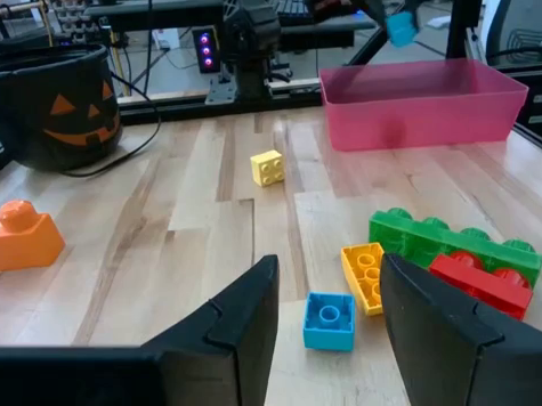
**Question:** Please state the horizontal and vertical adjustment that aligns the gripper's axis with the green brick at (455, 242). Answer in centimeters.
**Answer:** The alignment correction needed for the green brick at (455, 242) in the tool frame is 10.7 cm to the right and 6.6 cm down.

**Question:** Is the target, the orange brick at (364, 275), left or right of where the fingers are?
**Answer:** Right, judging by the image.

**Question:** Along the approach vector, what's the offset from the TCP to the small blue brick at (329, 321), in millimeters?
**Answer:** Estimated 97 mm.

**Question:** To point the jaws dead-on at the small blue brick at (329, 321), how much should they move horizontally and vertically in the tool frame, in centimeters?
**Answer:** You'd move 0.9 cm to the right and 9.3 cm down.

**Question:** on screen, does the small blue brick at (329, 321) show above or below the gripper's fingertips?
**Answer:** The small blue brick at (329, 321) appears below the gripper's fingertips in the camera image.

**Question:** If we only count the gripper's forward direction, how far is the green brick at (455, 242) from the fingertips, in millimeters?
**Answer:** 154 mm or so.

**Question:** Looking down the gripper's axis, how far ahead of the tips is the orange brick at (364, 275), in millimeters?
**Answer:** The orange brick at (364, 275): 138 mm.

